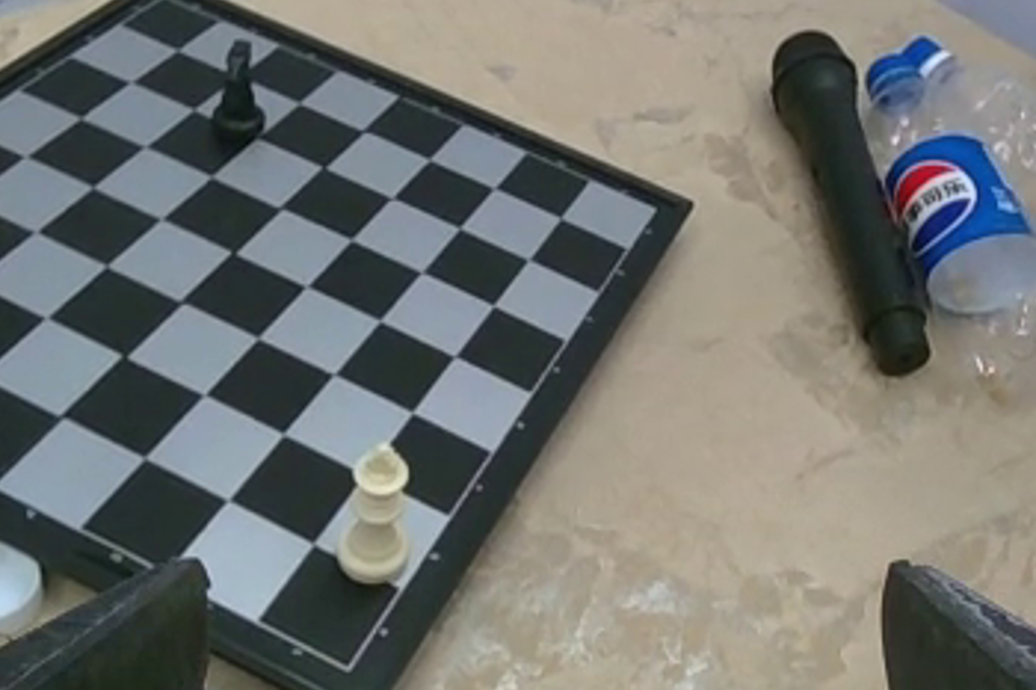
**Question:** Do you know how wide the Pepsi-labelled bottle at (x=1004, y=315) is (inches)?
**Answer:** 2.2

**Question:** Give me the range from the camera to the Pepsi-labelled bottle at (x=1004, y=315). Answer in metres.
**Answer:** 0.560

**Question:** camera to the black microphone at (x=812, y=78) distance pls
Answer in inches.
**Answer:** 25.2

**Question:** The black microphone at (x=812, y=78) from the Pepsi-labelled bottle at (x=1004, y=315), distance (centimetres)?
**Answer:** 17.8

